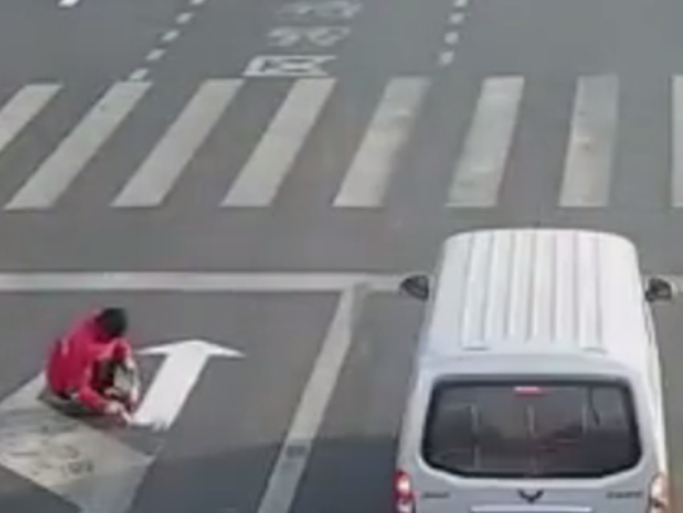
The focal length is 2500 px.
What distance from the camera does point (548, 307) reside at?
546 inches

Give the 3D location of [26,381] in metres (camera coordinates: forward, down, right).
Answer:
(17.86, 0.89, -2.22)

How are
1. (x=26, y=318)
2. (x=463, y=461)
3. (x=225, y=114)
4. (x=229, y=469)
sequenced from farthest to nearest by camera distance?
(x=225, y=114) > (x=26, y=318) > (x=229, y=469) > (x=463, y=461)

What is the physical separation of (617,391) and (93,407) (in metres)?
5.02

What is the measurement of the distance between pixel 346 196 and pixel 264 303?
2955mm

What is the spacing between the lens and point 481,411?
13.1m

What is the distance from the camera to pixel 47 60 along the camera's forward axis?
90.7ft

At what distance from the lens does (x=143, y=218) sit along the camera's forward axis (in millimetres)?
21747

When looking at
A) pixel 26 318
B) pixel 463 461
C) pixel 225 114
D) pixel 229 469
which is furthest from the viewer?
pixel 225 114

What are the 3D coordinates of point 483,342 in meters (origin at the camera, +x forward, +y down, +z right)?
(13.40, 0.46, 0.76)

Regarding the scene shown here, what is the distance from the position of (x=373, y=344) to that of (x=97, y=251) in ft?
11.4

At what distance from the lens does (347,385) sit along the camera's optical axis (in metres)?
17.4

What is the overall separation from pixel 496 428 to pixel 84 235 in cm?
884

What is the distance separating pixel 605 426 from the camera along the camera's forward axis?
1304 cm

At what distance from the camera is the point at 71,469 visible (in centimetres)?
1618

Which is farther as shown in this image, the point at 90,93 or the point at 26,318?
the point at 90,93

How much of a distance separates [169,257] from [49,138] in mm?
4235

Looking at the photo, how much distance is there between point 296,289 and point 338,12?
34.4ft

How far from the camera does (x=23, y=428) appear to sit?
668 inches

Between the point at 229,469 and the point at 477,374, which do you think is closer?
the point at 477,374

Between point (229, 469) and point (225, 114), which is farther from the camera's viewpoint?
point (225, 114)

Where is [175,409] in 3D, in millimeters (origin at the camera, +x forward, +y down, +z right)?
(17179, 1046, -1132)

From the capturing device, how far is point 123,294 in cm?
1973
